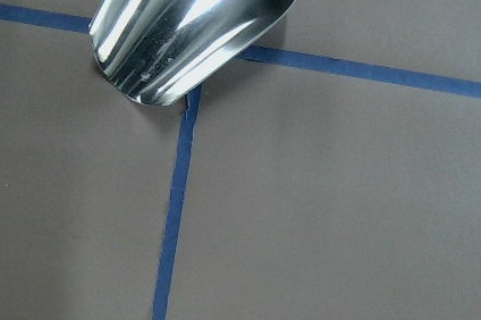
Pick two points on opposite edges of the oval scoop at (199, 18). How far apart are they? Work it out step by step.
Actual size ≈ 11.4 cm
Endpoints: (93, 18), (279, 18)
Size in the image = 279 - 93 = 186 px
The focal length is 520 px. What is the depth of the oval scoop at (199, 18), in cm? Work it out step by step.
Distance from the camera = focal length * actual size / size in the image = 520 * 11.4 / 186 = 31.9 cm
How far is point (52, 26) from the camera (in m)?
0.337
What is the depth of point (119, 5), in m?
0.322
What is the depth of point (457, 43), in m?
0.347
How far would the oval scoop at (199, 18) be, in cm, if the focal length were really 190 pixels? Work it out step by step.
Distance from the camera = focal length * actual size / size in the image = 190 * 11.4 / 186 = 11.6 cm
